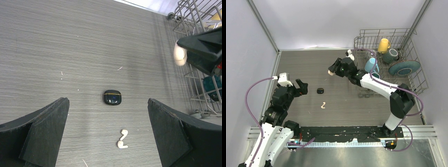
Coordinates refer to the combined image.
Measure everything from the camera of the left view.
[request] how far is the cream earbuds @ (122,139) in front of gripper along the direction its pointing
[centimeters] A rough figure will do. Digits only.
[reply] 4
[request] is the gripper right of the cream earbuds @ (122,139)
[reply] no
